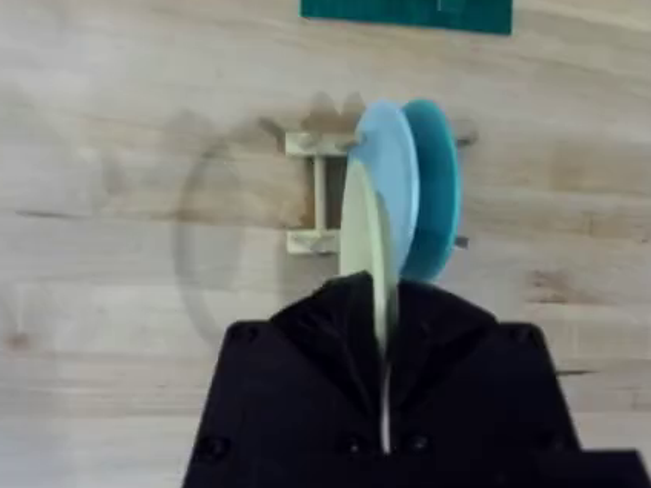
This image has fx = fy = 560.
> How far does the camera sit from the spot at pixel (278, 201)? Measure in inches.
16.0 inches.
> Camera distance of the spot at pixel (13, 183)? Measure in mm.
382 millimetres.
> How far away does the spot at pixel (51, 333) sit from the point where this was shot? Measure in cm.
39.2 centimetres.
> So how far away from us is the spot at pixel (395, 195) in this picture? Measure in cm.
31.9 centimetres.
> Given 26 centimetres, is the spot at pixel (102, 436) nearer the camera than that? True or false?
False.
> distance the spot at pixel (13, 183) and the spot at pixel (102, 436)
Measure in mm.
179 millimetres.
